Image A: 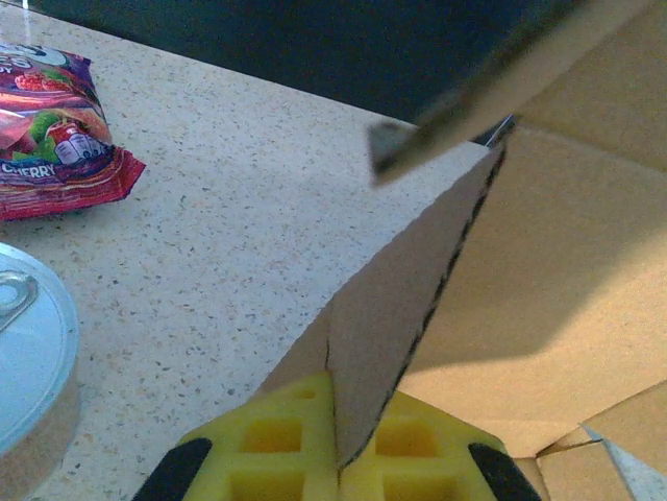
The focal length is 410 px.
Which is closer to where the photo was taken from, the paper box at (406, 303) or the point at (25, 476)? the paper box at (406, 303)
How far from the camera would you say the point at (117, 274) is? 205 mm
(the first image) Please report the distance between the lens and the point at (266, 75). 398 mm
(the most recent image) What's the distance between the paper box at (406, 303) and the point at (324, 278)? 208 mm
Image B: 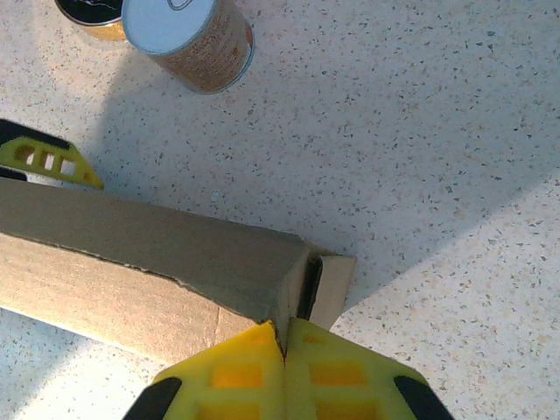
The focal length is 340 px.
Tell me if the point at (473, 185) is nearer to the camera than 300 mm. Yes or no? yes
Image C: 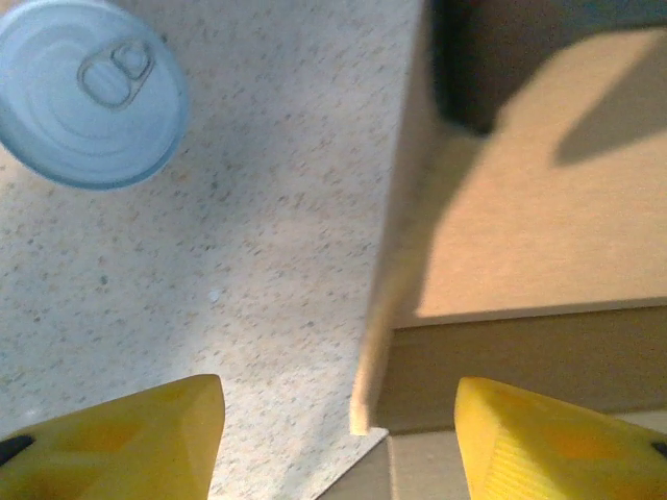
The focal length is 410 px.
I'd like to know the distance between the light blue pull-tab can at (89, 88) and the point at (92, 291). 123 mm
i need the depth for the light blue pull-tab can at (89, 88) 163 mm
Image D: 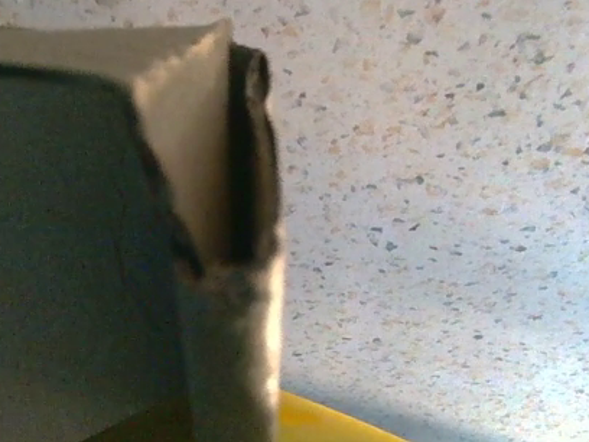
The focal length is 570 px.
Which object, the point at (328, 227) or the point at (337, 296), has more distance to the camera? the point at (337, 296)
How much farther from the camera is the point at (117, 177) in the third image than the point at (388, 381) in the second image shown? 114 mm
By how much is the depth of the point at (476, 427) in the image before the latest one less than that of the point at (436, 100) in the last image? 38 mm
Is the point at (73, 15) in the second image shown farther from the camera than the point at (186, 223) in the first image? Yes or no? yes
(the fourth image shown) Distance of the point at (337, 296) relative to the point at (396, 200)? 59 mm
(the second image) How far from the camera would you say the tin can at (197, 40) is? 222 mm
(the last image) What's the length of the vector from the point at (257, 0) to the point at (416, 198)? 69 mm
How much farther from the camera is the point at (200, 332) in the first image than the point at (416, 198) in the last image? 58 mm
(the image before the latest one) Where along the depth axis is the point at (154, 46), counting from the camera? 168 mm
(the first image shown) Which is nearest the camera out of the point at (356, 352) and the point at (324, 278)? the point at (356, 352)
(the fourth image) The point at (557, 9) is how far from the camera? 99 mm
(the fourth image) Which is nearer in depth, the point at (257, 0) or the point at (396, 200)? the point at (257, 0)
